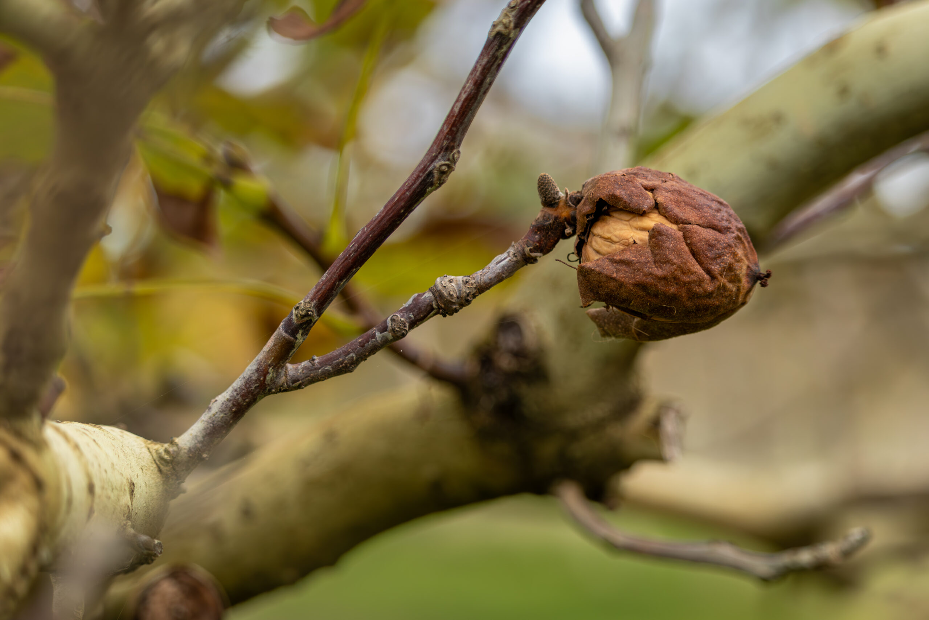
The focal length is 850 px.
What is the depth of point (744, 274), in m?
0.195
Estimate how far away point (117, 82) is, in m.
0.146
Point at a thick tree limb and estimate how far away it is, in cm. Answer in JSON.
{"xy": [372, 485], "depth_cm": 33.4}
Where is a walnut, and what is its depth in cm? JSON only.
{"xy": [659, 255], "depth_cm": 18.7}
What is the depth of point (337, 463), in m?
0.336
